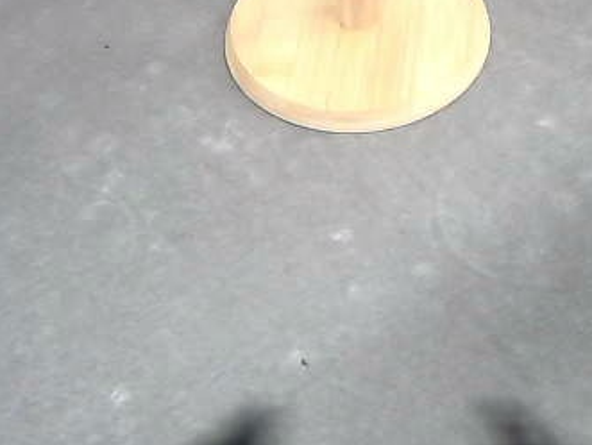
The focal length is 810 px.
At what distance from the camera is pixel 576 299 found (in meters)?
0.356

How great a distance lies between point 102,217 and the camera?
419mm

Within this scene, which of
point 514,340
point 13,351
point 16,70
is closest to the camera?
point 514,340

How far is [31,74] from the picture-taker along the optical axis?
48.7cm

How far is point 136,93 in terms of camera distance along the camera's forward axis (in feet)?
1.535

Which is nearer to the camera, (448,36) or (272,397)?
(272,397)

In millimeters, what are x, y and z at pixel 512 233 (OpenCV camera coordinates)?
(104, 5, 381)

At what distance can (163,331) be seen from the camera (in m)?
0.376

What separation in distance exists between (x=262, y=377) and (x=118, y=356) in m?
0.066

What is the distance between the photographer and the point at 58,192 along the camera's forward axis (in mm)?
433

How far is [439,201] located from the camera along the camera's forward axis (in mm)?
399

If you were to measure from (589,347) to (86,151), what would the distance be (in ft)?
0.903

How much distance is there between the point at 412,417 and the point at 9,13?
358mm

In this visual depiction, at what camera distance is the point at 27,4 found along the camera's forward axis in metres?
0.525

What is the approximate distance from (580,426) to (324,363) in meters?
0.111

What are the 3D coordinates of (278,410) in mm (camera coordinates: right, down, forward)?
(-7, 80, 345)

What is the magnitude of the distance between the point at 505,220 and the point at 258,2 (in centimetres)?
20.3

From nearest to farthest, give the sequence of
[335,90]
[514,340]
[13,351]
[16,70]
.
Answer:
[514,340], [13,351], [335,90], [16,70]

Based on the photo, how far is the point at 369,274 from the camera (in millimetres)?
379

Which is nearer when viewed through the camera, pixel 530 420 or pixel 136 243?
pixel 530 420

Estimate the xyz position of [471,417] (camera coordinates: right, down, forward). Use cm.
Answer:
(7.2, 8.1, 33.1)

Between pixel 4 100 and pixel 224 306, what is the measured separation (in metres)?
0.194

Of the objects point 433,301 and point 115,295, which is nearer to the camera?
point 433,301
